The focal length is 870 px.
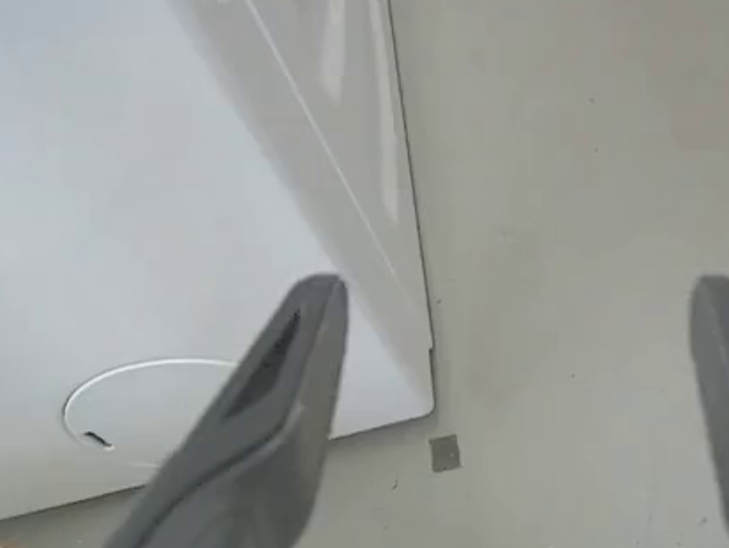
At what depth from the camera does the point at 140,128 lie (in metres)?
0.30

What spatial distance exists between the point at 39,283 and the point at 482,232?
0.30 m

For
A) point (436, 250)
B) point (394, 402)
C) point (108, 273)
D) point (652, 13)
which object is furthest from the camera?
point (652, 13)

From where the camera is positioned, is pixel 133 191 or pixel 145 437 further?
pixel 145 437

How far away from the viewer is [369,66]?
55.3 centimetres

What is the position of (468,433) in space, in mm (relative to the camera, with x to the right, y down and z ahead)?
(59, 91, 494)

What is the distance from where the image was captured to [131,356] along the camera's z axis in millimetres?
402

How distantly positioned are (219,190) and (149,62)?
0.06 m

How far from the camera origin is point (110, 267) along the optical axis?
1.158 ft

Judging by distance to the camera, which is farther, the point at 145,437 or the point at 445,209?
the point at 445,209

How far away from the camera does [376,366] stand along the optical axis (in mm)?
424

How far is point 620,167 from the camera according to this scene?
56.4cm

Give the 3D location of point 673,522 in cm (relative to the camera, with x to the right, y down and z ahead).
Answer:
(15.6, 12.7, 42.6)

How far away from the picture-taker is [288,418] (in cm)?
8.7

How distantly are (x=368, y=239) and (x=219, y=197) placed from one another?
104mm

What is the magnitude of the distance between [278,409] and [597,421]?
1.355 feet

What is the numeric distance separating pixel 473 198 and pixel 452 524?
227 mm

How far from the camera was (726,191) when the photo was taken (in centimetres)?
52.4

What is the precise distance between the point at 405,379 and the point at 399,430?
0.08 m

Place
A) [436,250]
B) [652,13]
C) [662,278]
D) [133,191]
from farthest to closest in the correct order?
[652,13], [436,250], [662,278], [133,191]

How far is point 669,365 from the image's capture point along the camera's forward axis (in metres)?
0.47

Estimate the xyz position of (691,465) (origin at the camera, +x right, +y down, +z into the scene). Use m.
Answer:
(0.171, 0.101, 0.438)

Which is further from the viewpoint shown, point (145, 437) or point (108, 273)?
point (145, 437)
